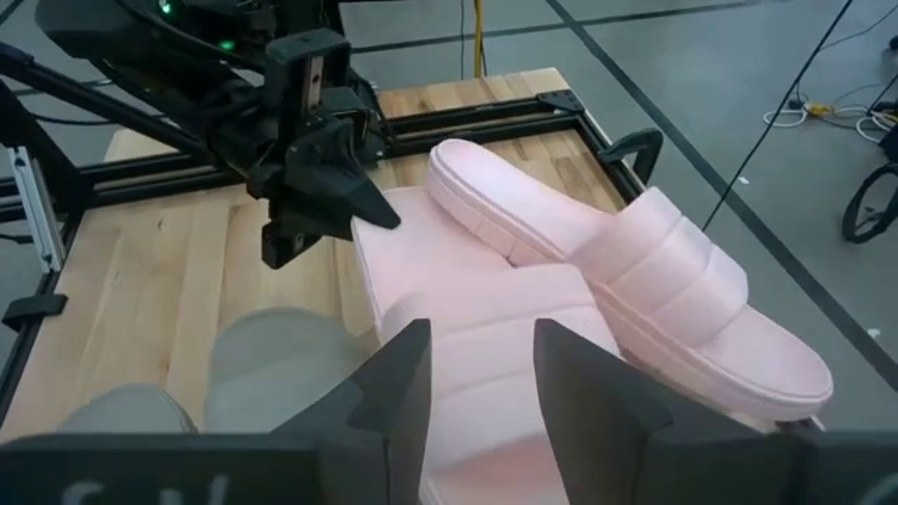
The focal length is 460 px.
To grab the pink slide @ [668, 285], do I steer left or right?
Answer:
right
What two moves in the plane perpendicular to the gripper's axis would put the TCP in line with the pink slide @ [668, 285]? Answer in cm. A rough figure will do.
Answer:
right 10 / down 4
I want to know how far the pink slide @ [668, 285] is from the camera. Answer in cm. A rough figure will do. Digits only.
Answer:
23
